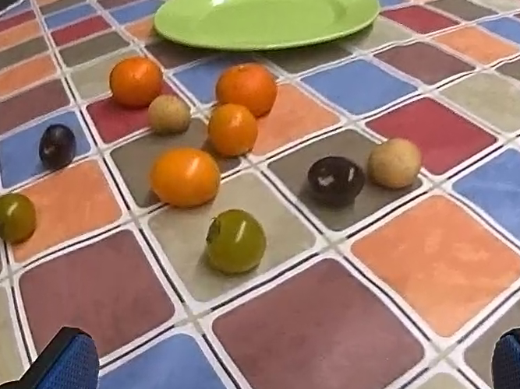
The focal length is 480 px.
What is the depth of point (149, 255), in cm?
22.5
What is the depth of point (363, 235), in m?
0.233
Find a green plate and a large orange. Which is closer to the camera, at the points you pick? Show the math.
Green plate: at (247, 11), depth ≈ 46.9 cm
Large orange: at (247, 85), depth ≈ 30.0 cm
Compare the depths: 30.0 < 46.9
Answer: large orange
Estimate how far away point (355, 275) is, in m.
0.214
